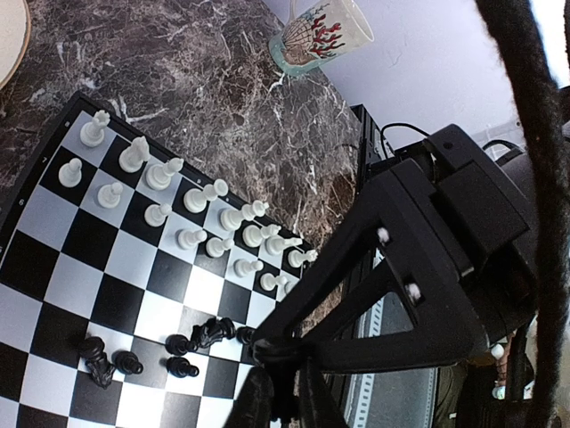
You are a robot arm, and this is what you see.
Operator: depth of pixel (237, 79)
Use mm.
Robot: 345
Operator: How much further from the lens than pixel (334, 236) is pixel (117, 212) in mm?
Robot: 83
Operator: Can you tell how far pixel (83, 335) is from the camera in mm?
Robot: 149
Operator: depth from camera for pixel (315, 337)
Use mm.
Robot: 145
